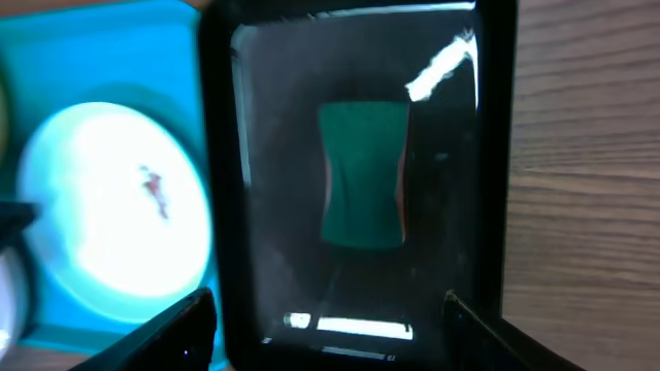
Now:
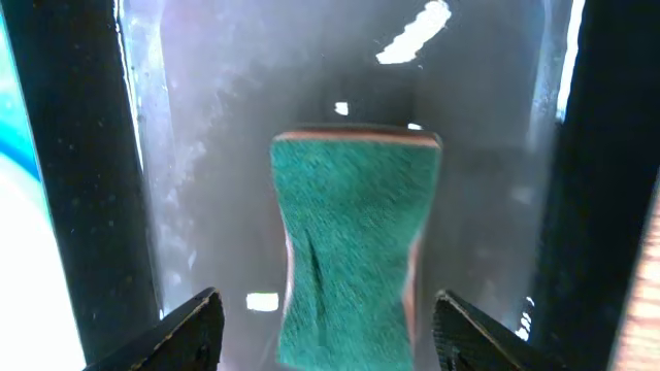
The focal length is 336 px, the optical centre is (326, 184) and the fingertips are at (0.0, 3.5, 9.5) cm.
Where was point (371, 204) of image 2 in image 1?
[374, 136]
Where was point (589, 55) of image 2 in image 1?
[489, 69]
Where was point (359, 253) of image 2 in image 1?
[368, 166]
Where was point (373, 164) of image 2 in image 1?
[374, 114]
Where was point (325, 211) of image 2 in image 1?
[348, 142]
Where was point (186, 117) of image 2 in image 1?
[268, 103]
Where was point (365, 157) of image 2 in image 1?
[369, 111]
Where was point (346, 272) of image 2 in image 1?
[361, 178]
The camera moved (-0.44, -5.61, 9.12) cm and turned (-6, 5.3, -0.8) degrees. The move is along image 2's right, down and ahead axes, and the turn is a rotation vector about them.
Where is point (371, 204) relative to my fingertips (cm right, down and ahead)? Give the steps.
Match in image 1: (374, 136)
Lens distortion: small
Without the rotation = (374, 136) rotated by (6, -5.3, 0.8) degrees = (344, 100)
Disparity in y = 100 − 204 = -104 px
Pixels from centre = 100 − 184 = -84 px
Depth = (focal length × move down − pixels from centre × move ahead) ÷ disparity = (336 × (-5.61) − (-84) × 9.12) ÷ (-104) = (-1884.96 − (-766.08)) ÷ (-104) = -1118.88 ÷ (-104) = 10.8 cm
Right of the camera = (x − centre x) × depth ÷ focal length = (371 − 326) × 10.8 ÷ 336 = 1.4 cm
Down from the camera = (y − centre y) × depth ÷ focal length = (204 − 184) × 10.8 ÷ 336 = 0.6 cm
From the fingertips = (right, down, depth) − fingertips = (1.4, 0.6, 10.8) − (0.0, 3.5, 9.5) = (1.4, -2.9, 1.3) cm
Between the fingers? no
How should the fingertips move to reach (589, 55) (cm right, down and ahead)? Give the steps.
Match in image 1: (489, 69)
Lens distortion: small
Without the rotation = (489, 69) rotated by (6, -5.3, 0.8) degrees = (460, 36)
Disparity in x = 460 − 589 = -129 px
Pixels from centre = 460 − 326 = 134 px
Depth = (focal length × move right − pixels from centre × move ahead) ÷ disparity = (336 × (-0.44) − 134 × 9.12) ÷ (-129) = (-147.84 − 1222.08) ÷ (-129) = -1369.92 ÷ (-129) = 10.6 cm
Right of the camera = (x − centre x) × depth ÷ focal length = (589 − 326) × 10.6 ÷ 336 = 8.3 cm
Down from the camera = (y − centre y) × depth ÷ focal length = (55 − 184) × 10.6 ÷ 336 = -4.1 cm
From the fingertips = (right, down, depth) − fingertips = (8.3, -4.1, 10.6) − (0.0, 3.5, 9.5) = (8.3, -7.6, 1.1) cm
Between the fingers? no
